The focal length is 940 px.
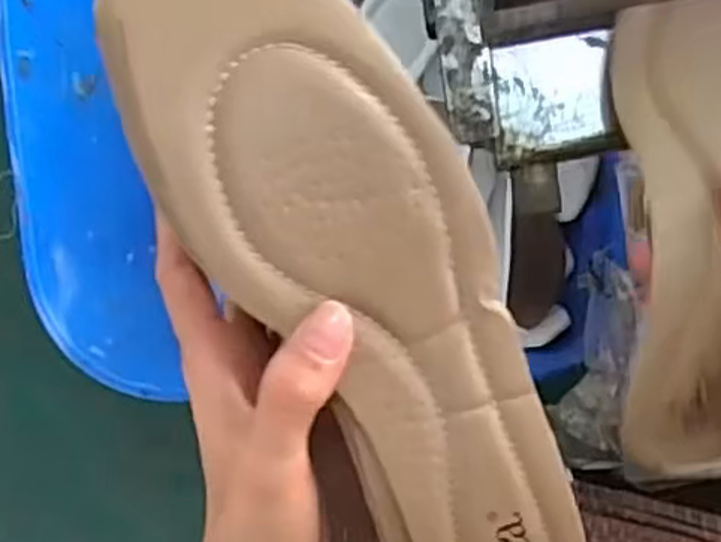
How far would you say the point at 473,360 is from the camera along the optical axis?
28.0 cm

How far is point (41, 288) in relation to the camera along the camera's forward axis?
2.539 feet

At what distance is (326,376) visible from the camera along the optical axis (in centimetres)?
26.8

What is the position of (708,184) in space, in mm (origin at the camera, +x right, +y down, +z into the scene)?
(132, -32, 360)

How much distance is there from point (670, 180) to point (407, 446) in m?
0.158

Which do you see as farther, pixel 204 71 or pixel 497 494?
pixel 497 494

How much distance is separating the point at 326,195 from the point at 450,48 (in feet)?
0.496

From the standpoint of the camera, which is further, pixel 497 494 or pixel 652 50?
pixel 652 50

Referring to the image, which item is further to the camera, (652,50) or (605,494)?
(605,494)

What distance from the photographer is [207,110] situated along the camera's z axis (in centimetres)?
26.0

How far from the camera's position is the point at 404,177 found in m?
0.267

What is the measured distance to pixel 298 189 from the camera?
0.866 feet

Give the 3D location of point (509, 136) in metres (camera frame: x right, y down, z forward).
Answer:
(0.061, -0.054, 0.391)

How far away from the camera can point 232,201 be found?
0.261m

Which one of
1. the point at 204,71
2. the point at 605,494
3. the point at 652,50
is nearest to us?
the point at 204,71

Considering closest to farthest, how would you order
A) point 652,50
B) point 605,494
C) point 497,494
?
point 497,494, point 652,50, point 605,494

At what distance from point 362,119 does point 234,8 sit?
0.154ft

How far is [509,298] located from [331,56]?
20.51 inches

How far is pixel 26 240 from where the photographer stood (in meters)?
0.771

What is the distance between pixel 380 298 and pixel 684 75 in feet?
0.568

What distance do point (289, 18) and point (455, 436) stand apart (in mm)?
130

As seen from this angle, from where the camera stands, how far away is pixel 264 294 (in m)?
0.268

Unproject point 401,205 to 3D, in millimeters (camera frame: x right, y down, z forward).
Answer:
(12, -18, 268)
